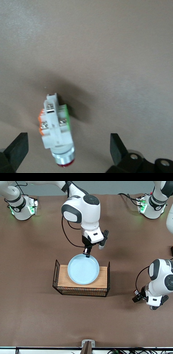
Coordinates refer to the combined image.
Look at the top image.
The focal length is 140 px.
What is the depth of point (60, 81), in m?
0.17
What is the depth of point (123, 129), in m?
0.19
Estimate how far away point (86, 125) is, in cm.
18.4
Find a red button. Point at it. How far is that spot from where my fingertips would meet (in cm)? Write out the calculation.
Where the fingertips would meet: at (69, 140), depth ≈ 16.4 cm
Red button: at (56, 133), depth ≈ 14.3 cm
Forward = object depth - fingertip depth = 14.3 - 16.4 = -2.1 cm
Right of the fingertips ≈ -1.2 cm
Down from the fingertips ≈ -1.6 cm
Total distance = √(forward² + right² + down²) = √((-2.1)² + (-1.2)² + (-1.6)²) = 2.9 cm
